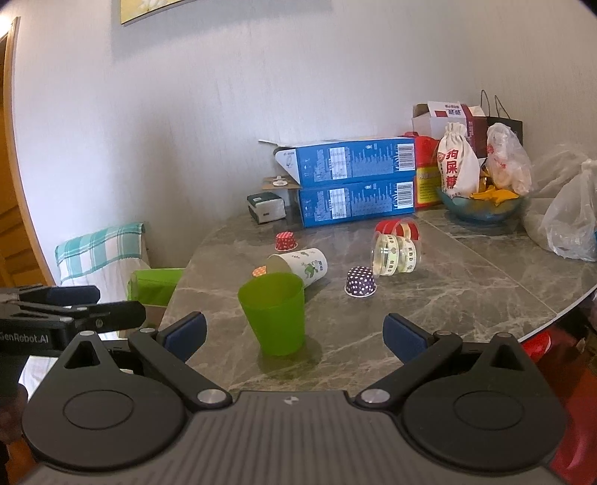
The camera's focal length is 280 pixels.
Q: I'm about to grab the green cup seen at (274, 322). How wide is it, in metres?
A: Around 0.063 m
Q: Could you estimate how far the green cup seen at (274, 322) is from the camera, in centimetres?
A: Around 28.5 cm
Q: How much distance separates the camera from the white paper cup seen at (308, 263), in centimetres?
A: Around 41.8 cm
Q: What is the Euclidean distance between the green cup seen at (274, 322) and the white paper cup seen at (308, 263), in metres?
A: Around 0.149 m
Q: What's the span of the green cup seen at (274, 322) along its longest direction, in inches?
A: Around 3.8 in
